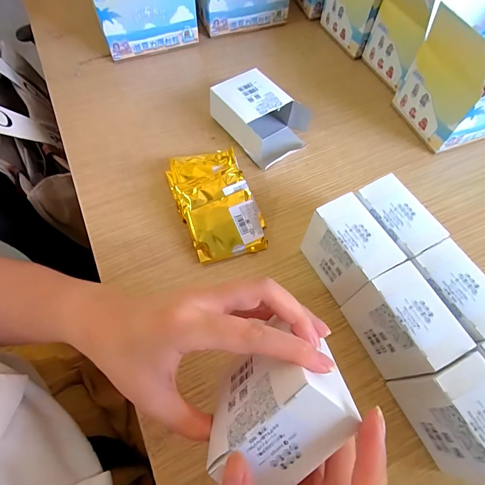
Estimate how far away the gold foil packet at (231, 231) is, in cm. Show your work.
Endpoints: (191, 239), (261, 216)
Actual span ≈ 7.7 cm
Span in pixels = √((261 - 191)² + (239 - 216)²) = 74 px
Focal length ≈ 310 px
Depth = focal length · actual span / span in pixels = 310 · 7.7 / 74 = 32.3 cm
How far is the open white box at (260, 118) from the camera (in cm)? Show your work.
Endpoints: (227, 79), (294, 152)
Actual span ≈ 12.9 cm
Span in pixels = √((294 - 227)² + (152 - 79)²) = 99 px
Depth = focal length · actual span / span in pixels = 310 · 12.9 / 99 = 40.4 cm
